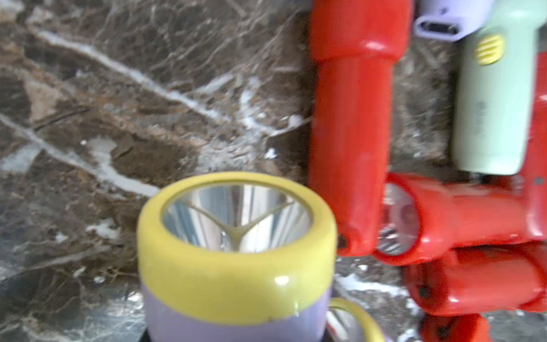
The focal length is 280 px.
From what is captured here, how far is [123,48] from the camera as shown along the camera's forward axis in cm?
11.1

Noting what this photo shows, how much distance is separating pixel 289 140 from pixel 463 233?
0.111 m

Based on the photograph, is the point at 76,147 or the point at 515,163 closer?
the point at 76,147

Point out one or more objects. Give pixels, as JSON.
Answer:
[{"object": "lilac flashlight", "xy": [235, 291]}]

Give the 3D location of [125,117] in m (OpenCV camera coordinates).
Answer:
(-0.065, -0.022, 0.114)

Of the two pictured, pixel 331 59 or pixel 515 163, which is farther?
pixel 515 163

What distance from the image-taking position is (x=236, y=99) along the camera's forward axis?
14.0cm

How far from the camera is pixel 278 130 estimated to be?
0.507 feet

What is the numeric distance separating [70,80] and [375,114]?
13.5 cm

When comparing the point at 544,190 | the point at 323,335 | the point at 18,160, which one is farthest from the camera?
the point at 544,190

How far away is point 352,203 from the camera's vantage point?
14.1 cm

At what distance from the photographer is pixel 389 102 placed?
0.146 m

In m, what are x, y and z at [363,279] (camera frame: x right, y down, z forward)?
(0.055, 0.064, 0.196)

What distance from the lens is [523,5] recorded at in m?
0.190

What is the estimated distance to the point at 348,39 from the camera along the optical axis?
0.427ft

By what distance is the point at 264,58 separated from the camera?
14.6 cm

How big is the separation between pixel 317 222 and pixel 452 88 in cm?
20.6

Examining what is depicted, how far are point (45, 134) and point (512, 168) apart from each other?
26.4 centimetres
